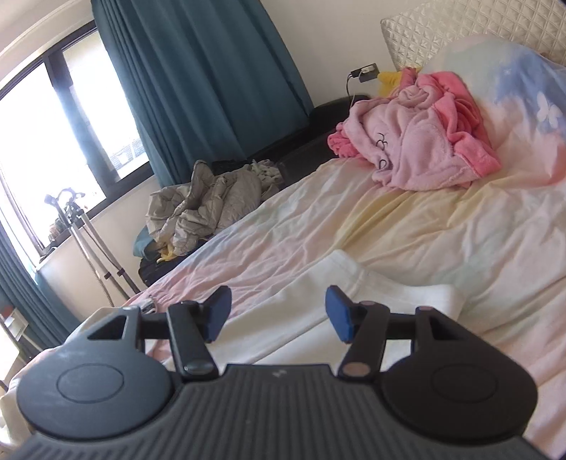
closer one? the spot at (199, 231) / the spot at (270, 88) The spot at (199, 231).
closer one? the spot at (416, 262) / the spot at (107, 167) The spot at (416, 262).
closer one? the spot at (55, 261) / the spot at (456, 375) The spot at (456, 375).
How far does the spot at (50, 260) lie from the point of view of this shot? 1.31 meters.
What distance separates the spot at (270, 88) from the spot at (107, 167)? 1.28 meters.
